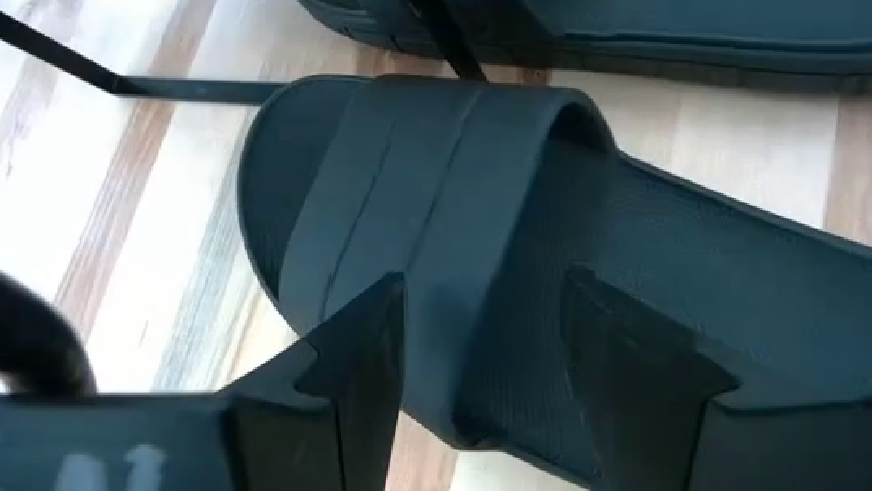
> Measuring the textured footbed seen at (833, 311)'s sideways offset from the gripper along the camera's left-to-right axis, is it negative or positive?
positive
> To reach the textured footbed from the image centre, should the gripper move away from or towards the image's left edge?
away from
